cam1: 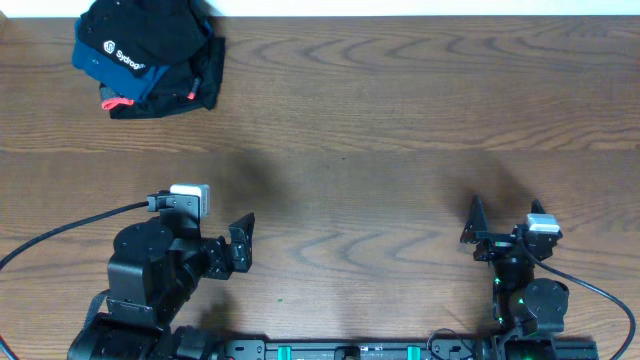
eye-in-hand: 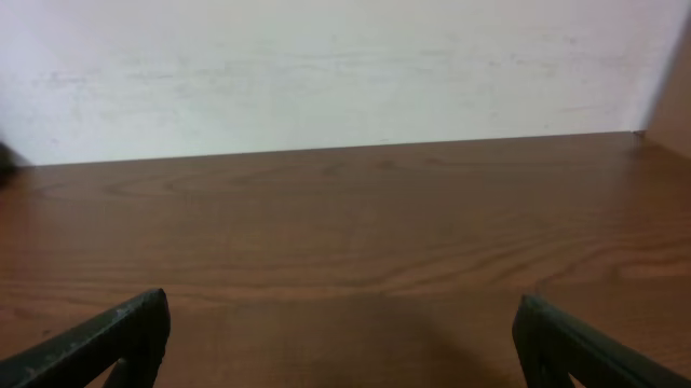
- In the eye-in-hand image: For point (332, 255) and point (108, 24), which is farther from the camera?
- point (108, 24)
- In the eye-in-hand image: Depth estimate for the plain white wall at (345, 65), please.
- roughly 21.8 inches
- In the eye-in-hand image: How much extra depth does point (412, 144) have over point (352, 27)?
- roughly 3.8 inches
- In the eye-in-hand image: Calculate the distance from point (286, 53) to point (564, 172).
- roughly 17.8 inches
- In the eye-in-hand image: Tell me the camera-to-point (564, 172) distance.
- roughly 20.0 inches
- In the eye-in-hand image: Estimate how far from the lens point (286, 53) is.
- roughly 21.3 inches
